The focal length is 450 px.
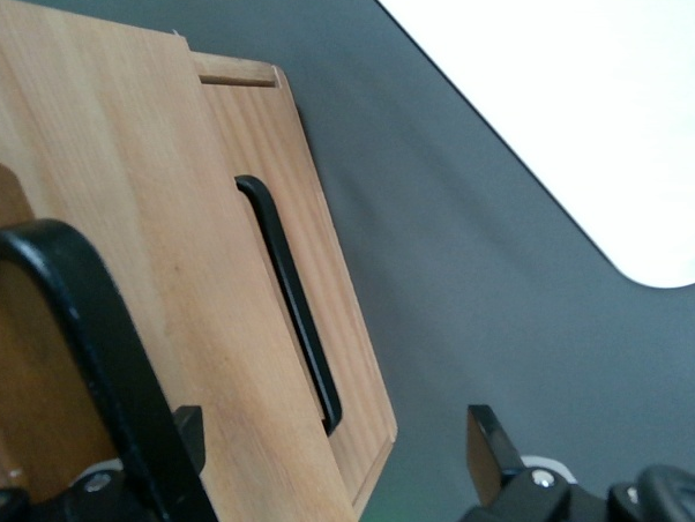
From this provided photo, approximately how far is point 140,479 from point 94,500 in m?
0.012

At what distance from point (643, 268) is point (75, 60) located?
325 millimetres

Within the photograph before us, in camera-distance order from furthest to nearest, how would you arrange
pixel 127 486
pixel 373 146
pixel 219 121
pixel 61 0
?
1. pixel 61 0
2. pixel 373 146
3. pixel 219 121
4. pixel 127 486

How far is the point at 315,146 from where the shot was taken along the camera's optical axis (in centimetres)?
36.2

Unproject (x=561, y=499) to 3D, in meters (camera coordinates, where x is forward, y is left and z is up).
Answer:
(0.087, -0.043, -0.048)

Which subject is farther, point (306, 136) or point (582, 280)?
point (306, 136)

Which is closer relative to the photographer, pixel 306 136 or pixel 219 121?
pixel 219 121

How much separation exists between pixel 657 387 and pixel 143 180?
0.351 meters

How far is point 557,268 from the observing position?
313mm

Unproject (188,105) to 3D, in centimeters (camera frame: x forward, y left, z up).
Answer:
(19.0, 6.7, 6.6)

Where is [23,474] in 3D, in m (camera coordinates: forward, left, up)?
(0.118, 0.085, -0.056)

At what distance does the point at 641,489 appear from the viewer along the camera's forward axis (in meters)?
0.087

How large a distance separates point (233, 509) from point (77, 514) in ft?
0.296

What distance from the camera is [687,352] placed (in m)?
0.294

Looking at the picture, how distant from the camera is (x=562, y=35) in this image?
267mm

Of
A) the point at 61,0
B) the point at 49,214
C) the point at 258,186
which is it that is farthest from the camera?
the point at 61,0

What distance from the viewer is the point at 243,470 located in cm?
17.5

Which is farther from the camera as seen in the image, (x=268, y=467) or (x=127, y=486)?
(x=268, y=467)

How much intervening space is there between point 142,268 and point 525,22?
0.266 meters

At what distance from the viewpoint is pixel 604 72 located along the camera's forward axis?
0.868 feet

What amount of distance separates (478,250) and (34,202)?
0.278m

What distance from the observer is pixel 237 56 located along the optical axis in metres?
0.365

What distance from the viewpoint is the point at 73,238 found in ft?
0.331
